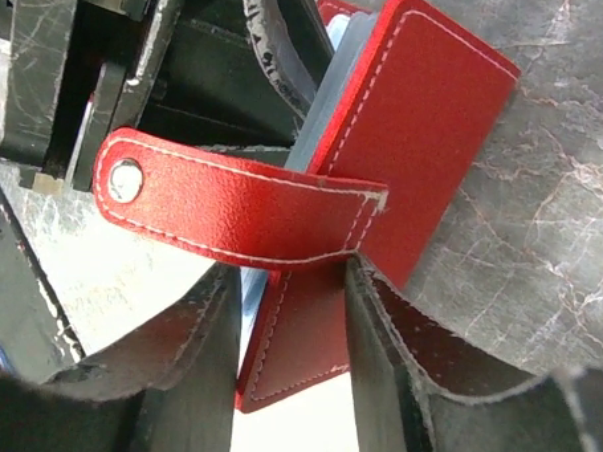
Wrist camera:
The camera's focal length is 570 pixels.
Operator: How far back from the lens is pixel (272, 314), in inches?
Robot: It's 5.0in away.
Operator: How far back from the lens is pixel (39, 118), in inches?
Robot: It's 4.8in away.
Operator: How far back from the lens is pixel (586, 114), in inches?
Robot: It's 6.4in away.
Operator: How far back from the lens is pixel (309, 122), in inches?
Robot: It's 5.2in away.
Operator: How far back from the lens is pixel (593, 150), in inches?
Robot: It's 6.3in away.
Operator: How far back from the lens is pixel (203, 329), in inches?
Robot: It's 3.7in away.
